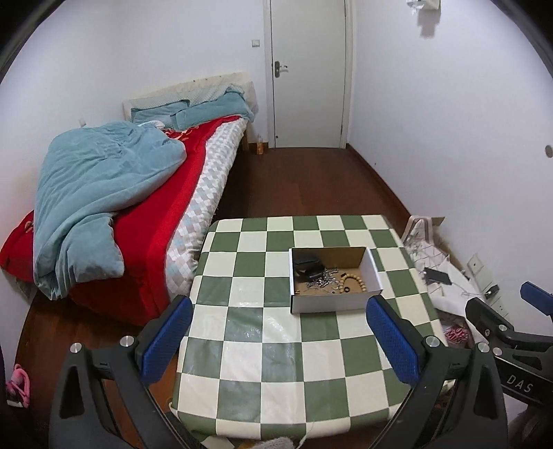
A straight line from the open cardboard box at (332, 306) to the closed door at (308, 73) would be 224.0 centimeters long.
From the lens, the closed door at (308, 73) is about 170.4 centimeters away.
Seen from the camera, pixel (230, 397) lies at a depth of 27.6 centimeters.
The camera sees pixel (187, 142) at a depth of 118.2 centimeters.
Compared with the bed at (138, 193), pixel (343, 140) is farther from the lens by 163.8 centimeters.
The depth of the open cardboard box at (332, 306) is 38.6 centimeters.
Pixel (232, 232) has a depth from the camera of 58.9 centimeters.
Seen from the camera, pixel (324, 105) lies at a depth of 196.3 centimeters.
